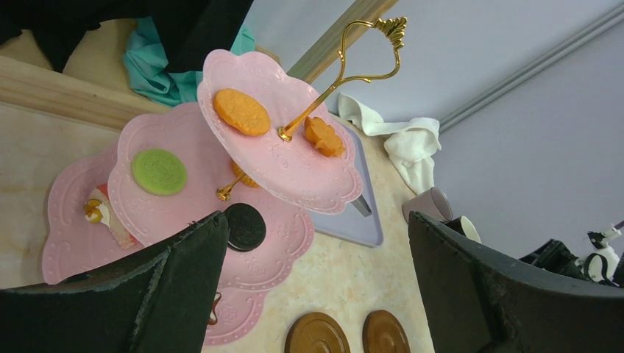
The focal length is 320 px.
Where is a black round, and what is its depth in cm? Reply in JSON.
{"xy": [244, 226], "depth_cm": 29.2}
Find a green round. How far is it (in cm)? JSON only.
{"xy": [159, 171], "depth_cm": 27.0}
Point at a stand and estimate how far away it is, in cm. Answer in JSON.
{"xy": [294, 176], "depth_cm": 23.5}
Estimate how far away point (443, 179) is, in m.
0.967
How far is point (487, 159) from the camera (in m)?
0.884
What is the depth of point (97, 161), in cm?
33.1
